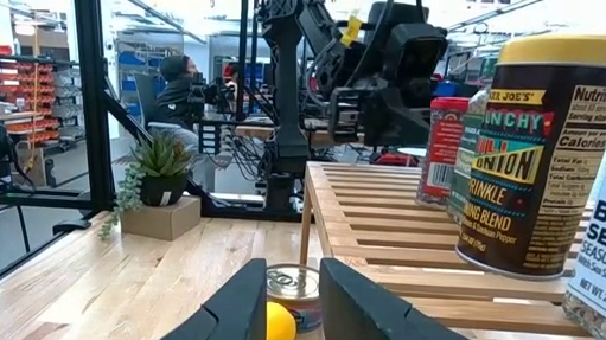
| the tin @ <292, 278> vertical misalignment, end effector frame | 0.172 metres down |
| approach-axis distance from the gripper tips to the tin @ <292, 278> | 0.294 metres |
